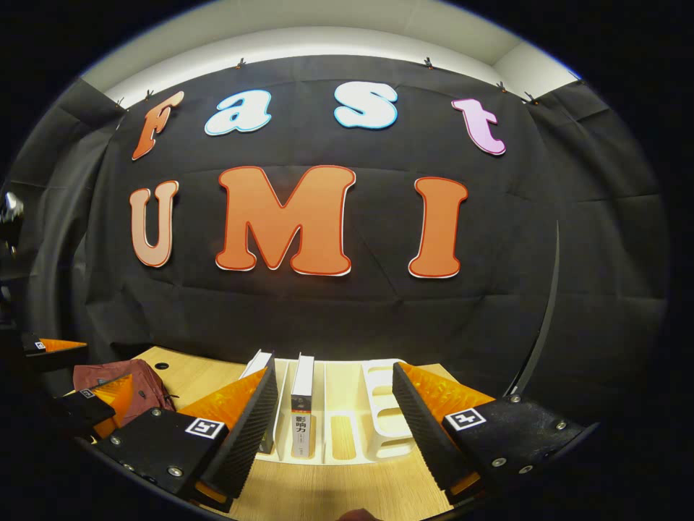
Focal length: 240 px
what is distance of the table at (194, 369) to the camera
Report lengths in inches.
Estimated at 22 inches.
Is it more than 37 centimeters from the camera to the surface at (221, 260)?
yes
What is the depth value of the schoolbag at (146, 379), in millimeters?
The schoolbag at (146, 379) sits about 312 millimeters away.
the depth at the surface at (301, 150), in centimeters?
Roughly 53 centimeters from the viewpoint.
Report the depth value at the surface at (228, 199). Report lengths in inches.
20 inches or so.
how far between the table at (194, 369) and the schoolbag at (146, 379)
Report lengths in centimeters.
About 26 centimeters, straight-line.
